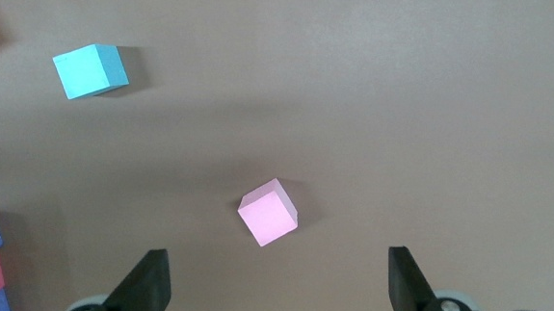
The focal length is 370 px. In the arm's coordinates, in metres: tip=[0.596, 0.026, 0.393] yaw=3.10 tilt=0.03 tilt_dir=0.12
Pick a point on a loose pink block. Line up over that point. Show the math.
Loose pink block: at (269, 213)
Going straight down, the gripper lands at: (304, 124)
Offset right in the image: about -0.046 m
Offset up in the image: about -0.110 m
Image right, in the arm's axes = (cos(yaw), sin(yaw)) = (cos(3.10), sin(3.10)) = (-0.999, 0.042)
Image up, in the arm's axes = (-sin(yaw), cos(yaw)) = (-0.042, -0.999)
Move = offset right * image right + offset up * image up = -0.046 * (-0.999, 0.042) + (-0.110) * (-0.042, -0.999) = (0.051, 0.108) m
New position = tip + move = (0.596, 0.026) + (0.051, 0.108) = (0.647, 0.134) m
Length of the move = sqrt(0.051^2 + 0.108^2) = 0.119 m
Already lined up (within 0.02 m)? 0.119 >= 0.02, so no
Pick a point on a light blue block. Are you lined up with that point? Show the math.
Light blue block: at (87, 70)
Going straight down, the gripper lands at: (304, 124)
Offset right in the image: about -0.284 m
Offset up in the image: about 0.084 m
Image right, in the arm's axes = (cos(yaw), sin(yaw)) = (cos(3.10), sin(3.10)) = (-0.999, 0.042)
Image up, in the arm's axes = (-sin(yaw), cos(yaw)) = (-0.042, -0.999)
Move = offset right * image right + offset up * image up = -0.284 * (-0.999, 0.042) + 0.084 * (-0.042, -0.999) = (0.280, -0.096) m
New position = tip + move = (0.596, 0.026) + (0.280, -0.096) = (0.876, -0.070) m
Length of the move = sqrt(0.280^2 + (-0.096)^2) = 0.296 m
Lined up (within 0.02 m)? 0.296 >= 0.02, so no
